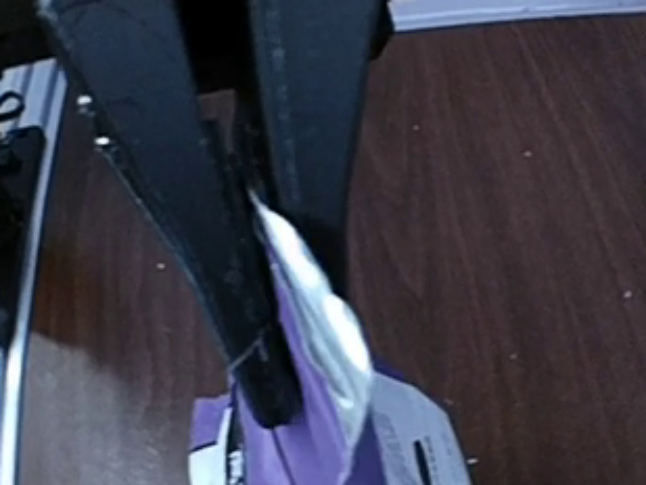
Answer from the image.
Along the camera's viewing axis, the spot at <521, 258> is 458 millimeters out.
Between the spot at <431, 387> and the spot at <521, 258>, the distance is 109 millimeters.
From the viewpoint of this photo, the spot at <594, 256> is 451 millimeters away.
